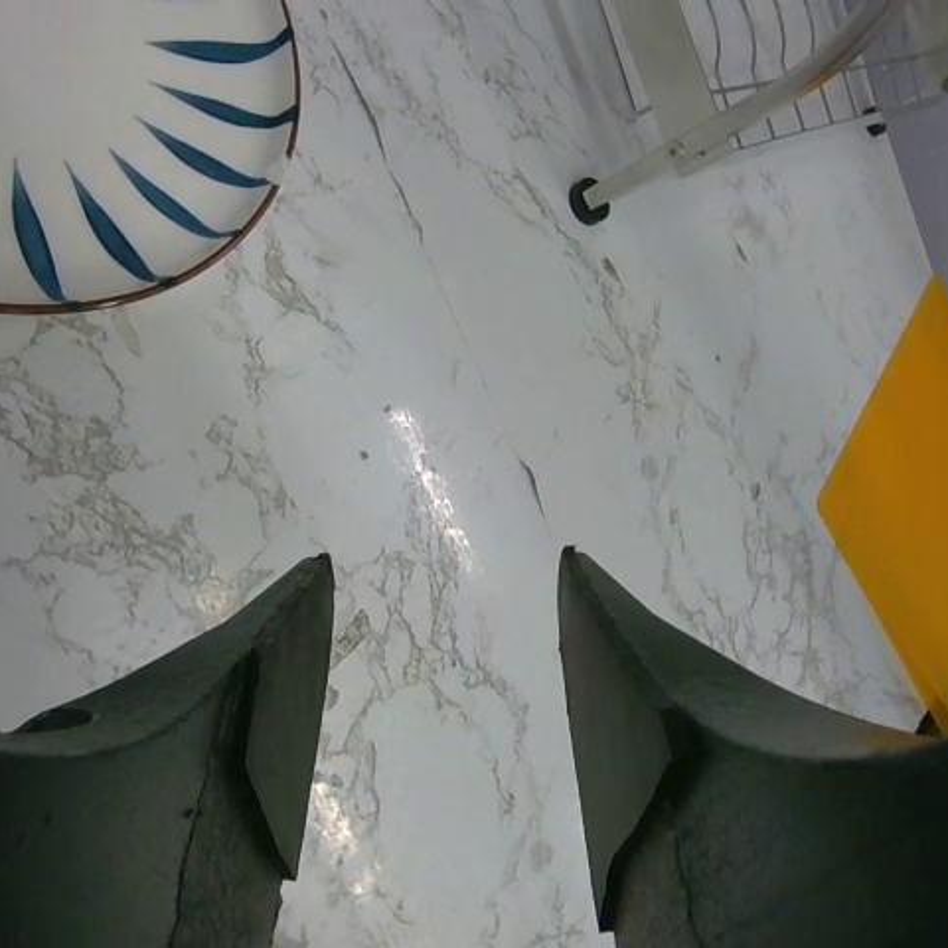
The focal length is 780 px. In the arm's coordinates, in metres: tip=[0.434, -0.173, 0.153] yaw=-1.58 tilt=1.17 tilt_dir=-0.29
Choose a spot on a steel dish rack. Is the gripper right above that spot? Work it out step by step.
Steel dish rack: at (810, 68)
Where the gripper would land: (217, 602)
Gap right in the image ≈ 0.176 m
Gap up in the image ≈ 0.203 m
Image right, in the arm's axes = (cos(yaw), sin(yaw)) = (cos(-1.58), sin(-1.58)) = (-0.009, -1.000)
Image up, in the arm's axes = (-sin(yaw), cos(yaw)) = (1.000, -0.009)
Move = gap right × image right + gap up × image up = 0.176 × (-0.009, -1.000) + 0.203 × (1.000, -0.009) = (0.201, -0.178) m
Goal = tip + move = (0.434, -0.173) + (0.201, -0.178) = (0.635, -0.351) m
Length of the move = √(0.201² + (-0.178)²) = 0.268 m
Lined up (within 0.02 m)? 0.268 ≥ 0.02, so no
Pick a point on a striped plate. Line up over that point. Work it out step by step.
Striped plate: at (34, 157)
Where the gripper would land: (217, 602)
Gap right in the image ≈ -0.071 m
Gap up in the image ≈ 0.135 m
Image right, in the arm's axes = (cos(yaw), sin(yaw)) = (cos(-1.58), sin(-1.58)) = (-0.009, -1.000)
Image up, in the arm's axes = (-sin(yaw), cos(yaw)) = (1.000, -0.009)
Move = gap right × image right + gap up × image up = -0.071 × (-0.009, -1.000) + 0.135 × (1.000, -0.009) = (0.136, 0.070) m
Goal = tip + move = (0.434, -0.173) + (0.136, 0.070) = (0.570, -0.103) m
Length of the move = √(0.136² + 0.070²) = 0.153 m
Lined up before the move (within 0.02 m)? 0.153 ≥ 0.02, so no
